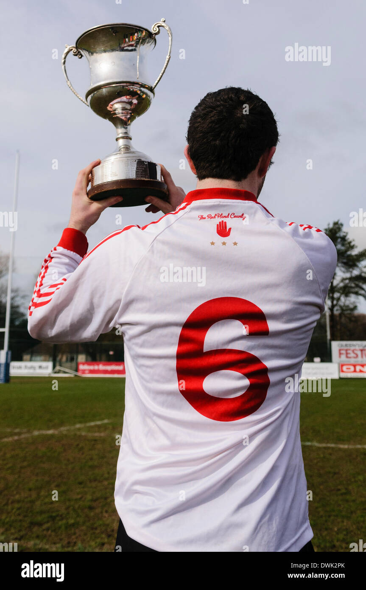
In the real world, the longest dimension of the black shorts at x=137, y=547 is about 0.46 m.
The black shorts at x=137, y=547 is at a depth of 1.73 m.
